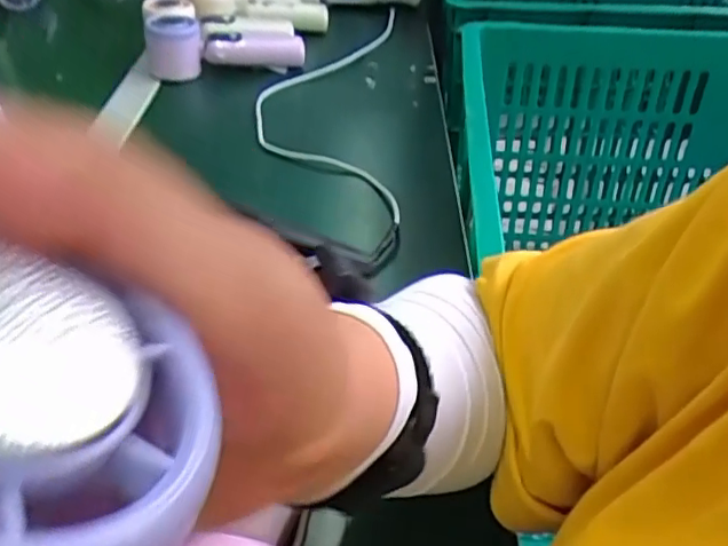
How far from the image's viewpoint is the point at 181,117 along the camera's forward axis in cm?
78.0

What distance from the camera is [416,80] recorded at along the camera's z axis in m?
0.745

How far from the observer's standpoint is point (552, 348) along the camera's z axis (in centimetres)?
24.4

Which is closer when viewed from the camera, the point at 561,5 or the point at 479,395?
the point at 479,395

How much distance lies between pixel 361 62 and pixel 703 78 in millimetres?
377

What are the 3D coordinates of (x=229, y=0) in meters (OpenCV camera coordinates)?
(-0.169, -0.343, 0.854)

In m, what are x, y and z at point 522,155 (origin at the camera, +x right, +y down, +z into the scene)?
(0.195, -0.145, 0.825)

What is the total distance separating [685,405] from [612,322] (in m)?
0.036

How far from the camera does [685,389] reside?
20.2 centimetres

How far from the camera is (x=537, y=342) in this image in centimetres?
24.9

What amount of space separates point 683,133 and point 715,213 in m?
0.624

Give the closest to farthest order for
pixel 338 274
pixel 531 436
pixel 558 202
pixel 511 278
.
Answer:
pixel 338 274, pixel 531 436, pixel 511 278, pixel 558 202

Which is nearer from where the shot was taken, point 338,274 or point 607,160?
point 338,274

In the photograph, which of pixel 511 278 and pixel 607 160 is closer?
pixel 511 278

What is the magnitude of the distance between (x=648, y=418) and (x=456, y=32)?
708 mm

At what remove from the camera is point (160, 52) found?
2.419ft

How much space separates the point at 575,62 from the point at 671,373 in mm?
597

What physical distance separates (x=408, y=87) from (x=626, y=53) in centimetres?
24.0

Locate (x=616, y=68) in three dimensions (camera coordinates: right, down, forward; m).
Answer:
(0.276, -0.224, 0.731)

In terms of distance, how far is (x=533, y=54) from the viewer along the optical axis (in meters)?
0.700

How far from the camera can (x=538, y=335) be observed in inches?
9.81

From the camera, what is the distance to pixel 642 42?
2.390ft

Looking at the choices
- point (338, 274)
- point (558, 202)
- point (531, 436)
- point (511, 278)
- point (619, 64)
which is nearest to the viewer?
point (338, 274)
